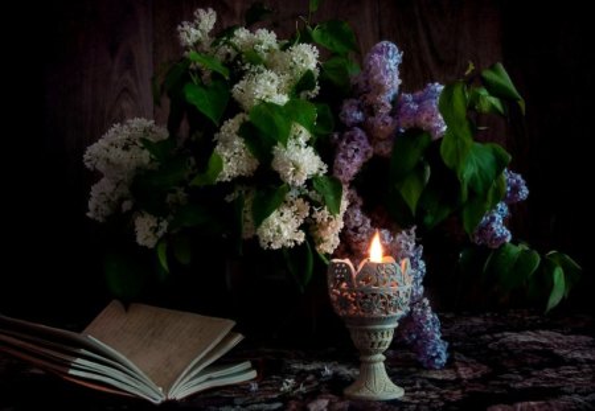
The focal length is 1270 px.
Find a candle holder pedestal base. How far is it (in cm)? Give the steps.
Location: (373, 360)
Edge pixels: (372, 319), (374, 399)
Size in the image = √((374 - 372)² + (399 - 319)²) = 80 px
Real size ≈ 8.3 cm
Distance from the camera = focal length × real size / size in the image = 1270 × 8.3 / 80 = 131.8 cm
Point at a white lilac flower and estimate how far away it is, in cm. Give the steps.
Location: (119, 164)
Edge pixels: (93, 218), (142, 119)
Size in the image = √((142 - 93)² + (218 - 119)²) = 110 px
Real size ≈ 13.0 cm
Distance from the camera = focal length × real size / size in the image = 1270 × 13.0 / 110 = 150.1 cm
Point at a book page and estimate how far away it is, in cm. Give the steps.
Location: (158, 337)
Edge pixels: (85, 329), (216, 344)
Size in the image = √((216 - 85)² + (344 - 329)²) = 132 px
Real size ≈ 14.6 cm
Distance from the camera = focal length × real size / size in the image = 1270 × 14.6 / 132 = 140.5 cm
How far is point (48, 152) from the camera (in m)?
1.826
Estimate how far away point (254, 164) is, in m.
1.383
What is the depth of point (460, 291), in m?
1.955
